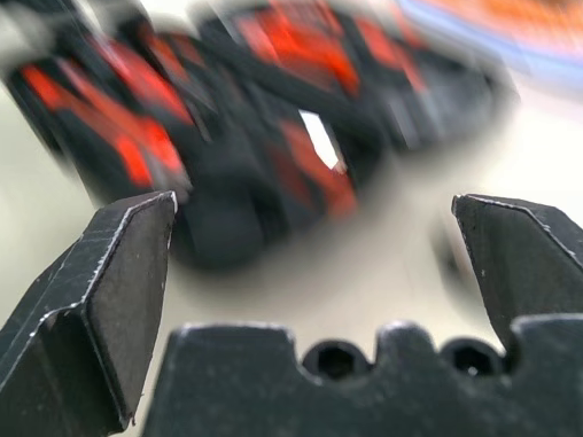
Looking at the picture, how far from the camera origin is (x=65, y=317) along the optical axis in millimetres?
58

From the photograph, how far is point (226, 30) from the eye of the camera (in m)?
0.372

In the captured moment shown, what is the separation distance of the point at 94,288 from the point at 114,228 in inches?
0.54

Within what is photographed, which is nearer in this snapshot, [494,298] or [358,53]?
[494,298]

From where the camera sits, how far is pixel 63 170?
26.4cm

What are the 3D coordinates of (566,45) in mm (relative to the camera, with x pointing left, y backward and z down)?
(-250, -401, -158)

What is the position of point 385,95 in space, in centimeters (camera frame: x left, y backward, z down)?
(-6.6, -31.5, -8.7)

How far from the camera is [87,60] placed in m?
0.297

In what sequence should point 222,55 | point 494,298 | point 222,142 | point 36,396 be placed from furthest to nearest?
point 222,55 → point 222,142 → point 494,298 → point 36,396

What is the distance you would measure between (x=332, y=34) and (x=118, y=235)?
351 mm

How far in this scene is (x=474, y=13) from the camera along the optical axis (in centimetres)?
44.5

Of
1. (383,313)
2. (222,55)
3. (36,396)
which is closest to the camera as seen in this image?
(36,396)

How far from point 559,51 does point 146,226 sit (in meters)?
0.441

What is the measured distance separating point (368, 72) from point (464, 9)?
0.642ft

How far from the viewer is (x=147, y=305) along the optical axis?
0.265 feet

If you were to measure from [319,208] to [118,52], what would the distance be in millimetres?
196

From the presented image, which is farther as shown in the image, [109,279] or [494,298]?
[494,298]

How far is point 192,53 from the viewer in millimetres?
335

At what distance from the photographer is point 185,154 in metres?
0.252

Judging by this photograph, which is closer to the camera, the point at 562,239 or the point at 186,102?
the point at 562,239

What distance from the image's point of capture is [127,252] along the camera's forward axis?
72 mm

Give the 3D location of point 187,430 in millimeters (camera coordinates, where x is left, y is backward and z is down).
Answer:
(9, -42, 19)

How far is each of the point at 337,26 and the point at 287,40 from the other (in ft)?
0.188
